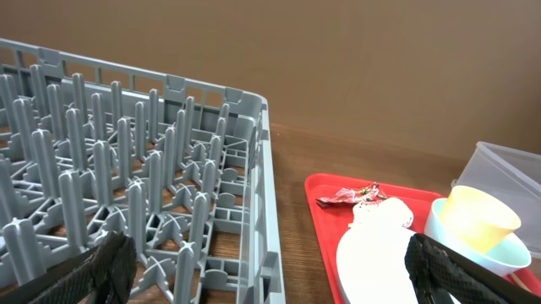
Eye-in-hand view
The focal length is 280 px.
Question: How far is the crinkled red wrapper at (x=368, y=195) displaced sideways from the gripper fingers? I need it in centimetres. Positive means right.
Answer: 15.6

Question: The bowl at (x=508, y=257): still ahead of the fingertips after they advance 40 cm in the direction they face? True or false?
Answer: false

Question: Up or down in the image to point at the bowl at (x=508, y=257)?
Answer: down

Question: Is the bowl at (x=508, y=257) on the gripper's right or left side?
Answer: right

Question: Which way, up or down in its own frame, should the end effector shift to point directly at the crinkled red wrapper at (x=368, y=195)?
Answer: down

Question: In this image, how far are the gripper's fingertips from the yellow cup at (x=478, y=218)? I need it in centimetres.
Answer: 32.9

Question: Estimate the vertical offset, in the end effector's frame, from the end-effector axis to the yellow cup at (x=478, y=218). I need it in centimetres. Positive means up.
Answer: -13.5

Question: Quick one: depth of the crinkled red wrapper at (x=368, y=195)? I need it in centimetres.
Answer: 43.5

